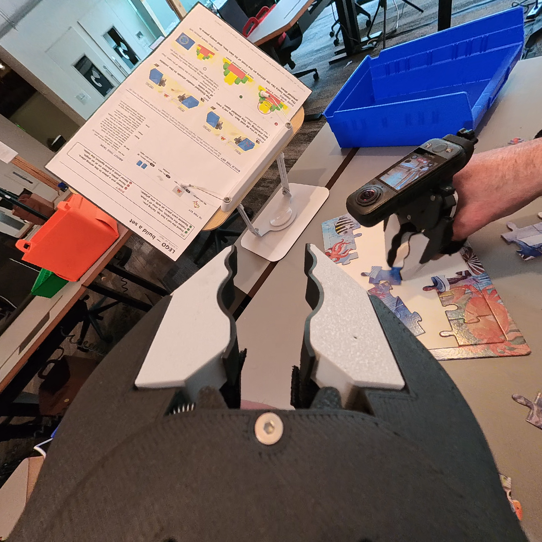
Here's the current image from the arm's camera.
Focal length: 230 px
Query: distance from the spot at pixel <43, 97> to the spot at pixel <520, 313>? Answer in metres. Roughly is fine.
Result: 8.1m.
Query: distance from the spot at pixel <402, 13> to the spot at pixel <47, 43>? Answer in metres. Roughly is fine.
Result: 6.2m.
Query: distance from the spot at pixel <143, 212> to the spot at pixel <2, 77>? Answer in metres. Roughly is fine.
Result: 7.8m.
